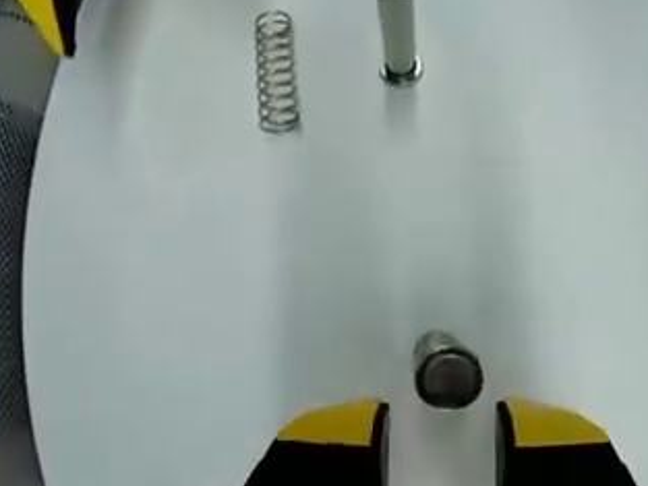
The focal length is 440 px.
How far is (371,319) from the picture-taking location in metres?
0.149

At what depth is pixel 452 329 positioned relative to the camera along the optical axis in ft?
0.466

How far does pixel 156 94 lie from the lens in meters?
0.188

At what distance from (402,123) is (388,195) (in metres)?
0.029

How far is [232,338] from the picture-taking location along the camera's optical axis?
0.158 meters

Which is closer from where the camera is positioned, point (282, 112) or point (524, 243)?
point (524, 243)

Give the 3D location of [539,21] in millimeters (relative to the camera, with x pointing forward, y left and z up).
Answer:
(155, -89, 97)

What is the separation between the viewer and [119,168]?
0.185 metres

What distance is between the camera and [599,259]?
0.440 feet

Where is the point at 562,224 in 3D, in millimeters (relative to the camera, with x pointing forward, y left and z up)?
(139, -84, 6)

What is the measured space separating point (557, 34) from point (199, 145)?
16.0 centimetres

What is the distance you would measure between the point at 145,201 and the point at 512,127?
15.3cm

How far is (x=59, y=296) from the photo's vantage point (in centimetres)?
18.3

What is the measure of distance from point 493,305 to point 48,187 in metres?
0.217

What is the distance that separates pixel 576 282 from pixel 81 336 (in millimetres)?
206

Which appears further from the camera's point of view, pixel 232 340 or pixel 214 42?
pixel 214 42

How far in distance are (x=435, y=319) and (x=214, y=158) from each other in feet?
0.349

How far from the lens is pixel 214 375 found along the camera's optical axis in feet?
0.517

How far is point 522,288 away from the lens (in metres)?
0.139

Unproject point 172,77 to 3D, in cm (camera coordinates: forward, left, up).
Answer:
(18.8, 7.4, 7.5)
